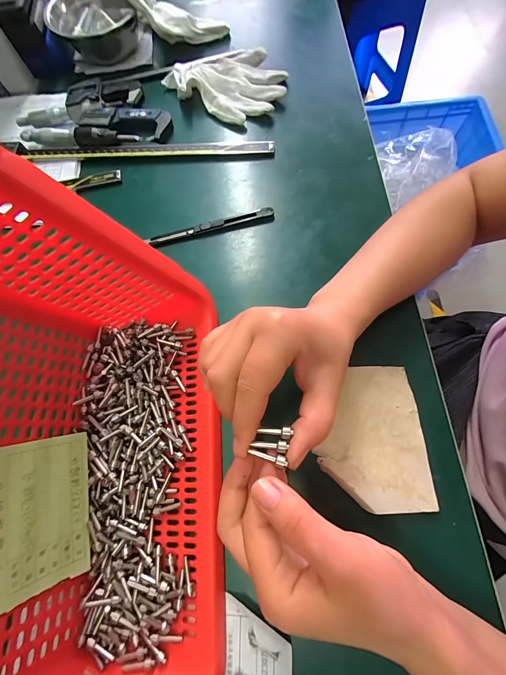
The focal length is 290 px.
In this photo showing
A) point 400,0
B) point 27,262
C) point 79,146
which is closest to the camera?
point 27,262

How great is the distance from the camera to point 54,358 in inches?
9.12

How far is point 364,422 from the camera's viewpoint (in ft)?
0.79

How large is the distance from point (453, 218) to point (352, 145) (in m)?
0.17

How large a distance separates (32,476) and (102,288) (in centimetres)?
13.9

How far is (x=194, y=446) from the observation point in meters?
0.24

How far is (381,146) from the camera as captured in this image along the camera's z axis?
2.119 feet

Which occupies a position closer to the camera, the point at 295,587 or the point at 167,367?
the point at 295,587

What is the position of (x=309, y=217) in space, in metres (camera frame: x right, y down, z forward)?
(0.061, -0.129, 0.317)

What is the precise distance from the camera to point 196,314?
0.27 meters

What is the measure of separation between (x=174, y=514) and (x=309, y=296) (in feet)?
0.73

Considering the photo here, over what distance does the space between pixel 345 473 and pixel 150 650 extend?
18.1 cm

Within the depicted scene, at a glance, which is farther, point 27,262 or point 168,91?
point 168,91

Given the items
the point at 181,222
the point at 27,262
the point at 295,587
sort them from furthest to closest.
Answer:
the point at 181,222 > the point at 27,262 > the point at 295,587

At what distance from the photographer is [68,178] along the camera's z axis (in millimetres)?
352

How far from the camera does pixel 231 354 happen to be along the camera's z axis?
0.566 ft

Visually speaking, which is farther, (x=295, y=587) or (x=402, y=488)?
(x=402, y=488)

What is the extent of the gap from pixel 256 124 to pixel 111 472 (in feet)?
1.33

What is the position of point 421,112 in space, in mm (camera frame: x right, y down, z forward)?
(368, -491, 643)

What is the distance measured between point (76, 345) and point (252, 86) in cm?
36.6

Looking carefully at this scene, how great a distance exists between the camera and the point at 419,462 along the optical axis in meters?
0.23

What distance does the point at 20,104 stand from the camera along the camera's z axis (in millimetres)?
386

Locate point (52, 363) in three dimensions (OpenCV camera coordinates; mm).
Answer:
(-156, 20, 230)
